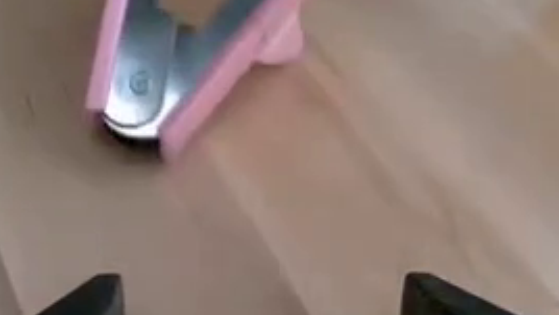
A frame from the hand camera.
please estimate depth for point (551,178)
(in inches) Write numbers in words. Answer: six inches
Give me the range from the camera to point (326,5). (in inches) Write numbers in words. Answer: seven inches
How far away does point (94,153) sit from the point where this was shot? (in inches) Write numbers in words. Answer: five inches
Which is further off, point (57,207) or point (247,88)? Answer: point (247,88)
